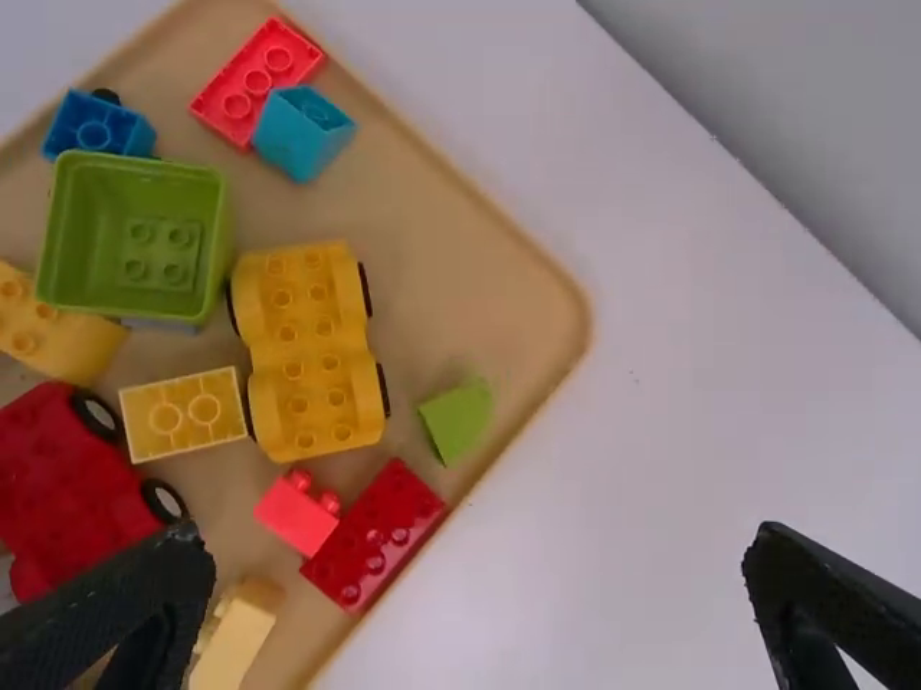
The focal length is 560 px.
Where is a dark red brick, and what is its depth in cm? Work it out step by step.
Position in the image: (374, 535)
Edges: (328, 595), (422, 481)
Apparent size = √((422 − 328)² + (595 − 481)²) = 148 px
True size ≈ 6.4 cm
Distance = focal length × true size / apparent size = 560 × 6.4 / 148 = 24.2 cm
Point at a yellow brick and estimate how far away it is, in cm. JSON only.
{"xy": [183, 416], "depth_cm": 24.2}
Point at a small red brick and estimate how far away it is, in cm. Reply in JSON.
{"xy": [300, 511], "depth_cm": 23.7}
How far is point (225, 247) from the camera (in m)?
0.244
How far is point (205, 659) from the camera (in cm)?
22.6
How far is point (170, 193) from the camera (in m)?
0.241
